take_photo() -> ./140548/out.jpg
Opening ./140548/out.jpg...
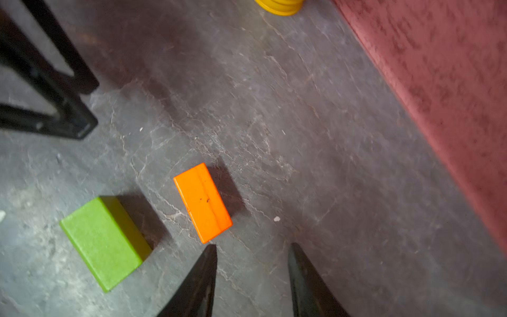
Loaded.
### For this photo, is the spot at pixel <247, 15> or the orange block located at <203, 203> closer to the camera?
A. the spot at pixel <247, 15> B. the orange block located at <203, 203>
B. the orange block located at <203, 203>

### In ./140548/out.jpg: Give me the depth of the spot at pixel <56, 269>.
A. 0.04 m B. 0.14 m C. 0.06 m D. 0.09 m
B. 0.14 m

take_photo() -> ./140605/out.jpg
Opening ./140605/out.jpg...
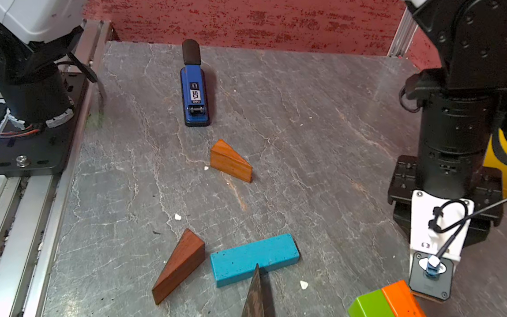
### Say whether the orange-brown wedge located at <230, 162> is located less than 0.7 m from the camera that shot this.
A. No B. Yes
B. Yes

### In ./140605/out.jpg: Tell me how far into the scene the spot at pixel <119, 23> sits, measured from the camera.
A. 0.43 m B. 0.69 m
B. 0.69 m

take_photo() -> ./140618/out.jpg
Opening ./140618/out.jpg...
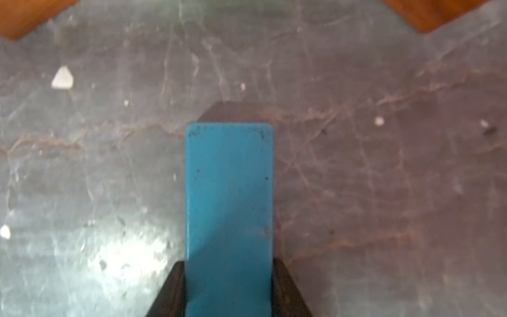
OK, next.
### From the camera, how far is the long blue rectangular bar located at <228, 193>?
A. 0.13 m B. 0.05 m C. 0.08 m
C. 0.08 m

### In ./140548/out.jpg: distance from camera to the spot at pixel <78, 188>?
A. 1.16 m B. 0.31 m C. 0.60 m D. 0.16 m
D. 0.16 m

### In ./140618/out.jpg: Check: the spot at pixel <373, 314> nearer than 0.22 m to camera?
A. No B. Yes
B. Yes

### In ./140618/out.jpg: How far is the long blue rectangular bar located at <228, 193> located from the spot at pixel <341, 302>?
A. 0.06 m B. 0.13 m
A. 0.06 m

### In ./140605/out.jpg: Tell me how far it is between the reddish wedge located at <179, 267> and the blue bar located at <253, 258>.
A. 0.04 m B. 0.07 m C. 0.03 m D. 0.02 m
B. 0.07 m

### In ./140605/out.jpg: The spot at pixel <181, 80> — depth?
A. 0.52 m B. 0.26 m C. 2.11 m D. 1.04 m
A. 0.52 m

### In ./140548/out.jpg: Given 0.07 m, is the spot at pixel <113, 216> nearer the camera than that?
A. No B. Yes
A. No

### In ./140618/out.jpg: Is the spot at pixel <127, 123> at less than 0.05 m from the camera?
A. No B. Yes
A. No

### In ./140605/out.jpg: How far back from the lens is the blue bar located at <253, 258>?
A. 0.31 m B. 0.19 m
A. 0.31 m

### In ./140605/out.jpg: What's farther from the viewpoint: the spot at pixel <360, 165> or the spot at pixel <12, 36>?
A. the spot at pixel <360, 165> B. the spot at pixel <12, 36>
A. the spot at pixel <360, 165>

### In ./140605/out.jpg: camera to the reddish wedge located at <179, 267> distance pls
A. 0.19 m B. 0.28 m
B. 0.28 m

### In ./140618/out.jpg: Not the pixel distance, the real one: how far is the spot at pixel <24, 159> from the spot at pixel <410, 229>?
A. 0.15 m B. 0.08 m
A. 0.15 m

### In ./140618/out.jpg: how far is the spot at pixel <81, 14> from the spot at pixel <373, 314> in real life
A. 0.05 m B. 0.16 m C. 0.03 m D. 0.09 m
B. 0.16 m

